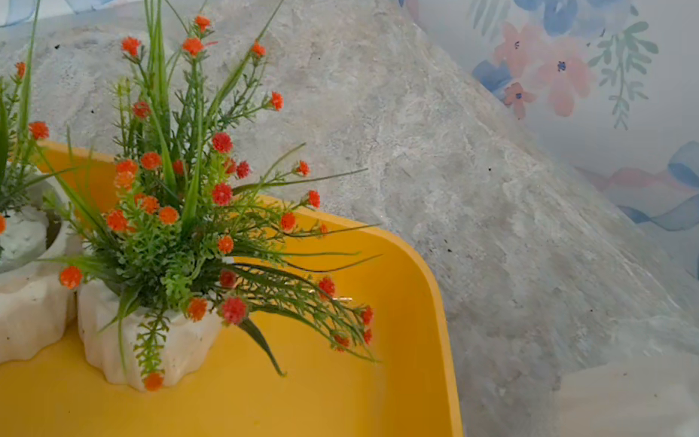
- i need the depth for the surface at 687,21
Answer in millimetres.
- About 581 millimetres.
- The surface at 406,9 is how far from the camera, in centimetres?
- About 80.3 centimetres.
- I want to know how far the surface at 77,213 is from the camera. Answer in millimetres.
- About 269 millimetres.
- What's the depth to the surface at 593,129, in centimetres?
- About 69.0 centimetres.
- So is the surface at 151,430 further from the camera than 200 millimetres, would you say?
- Yes.
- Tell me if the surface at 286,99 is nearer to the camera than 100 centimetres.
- Yes.
